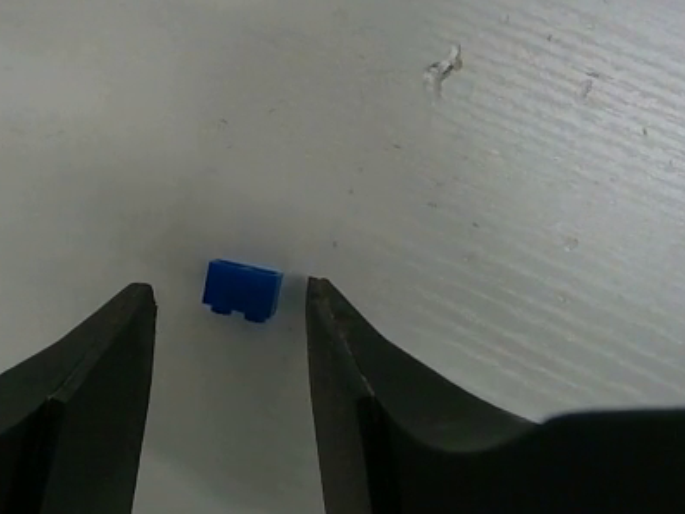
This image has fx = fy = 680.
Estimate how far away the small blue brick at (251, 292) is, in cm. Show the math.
True size: about 1.7 cm
Opposite edges: (206, 284), (279, 298)
Apparent size = sqrt((279 - 206)^2 + (298 - 284)^2) = 74 px
Depth = focal length * true size / apparent size = 680 * 1.7 / 74 = 15.6 cm
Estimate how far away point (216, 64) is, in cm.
15.9
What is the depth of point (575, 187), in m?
0.144
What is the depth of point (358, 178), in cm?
15.3
